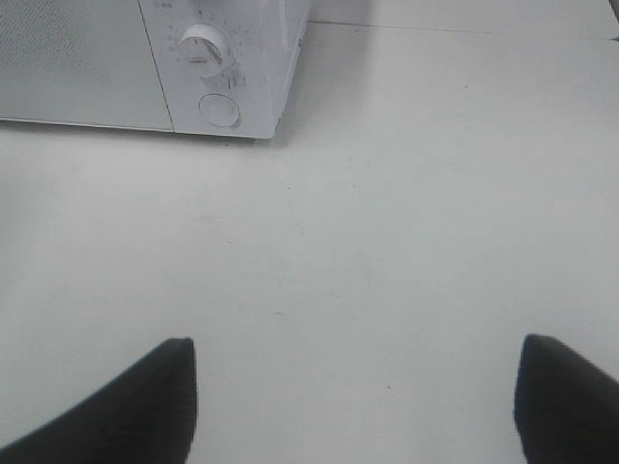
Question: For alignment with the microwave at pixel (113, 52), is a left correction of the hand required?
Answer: yes

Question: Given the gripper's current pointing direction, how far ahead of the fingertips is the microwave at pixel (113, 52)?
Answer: ~39 centimeters

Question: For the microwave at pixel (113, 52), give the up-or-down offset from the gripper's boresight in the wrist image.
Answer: up: 4 centimeters

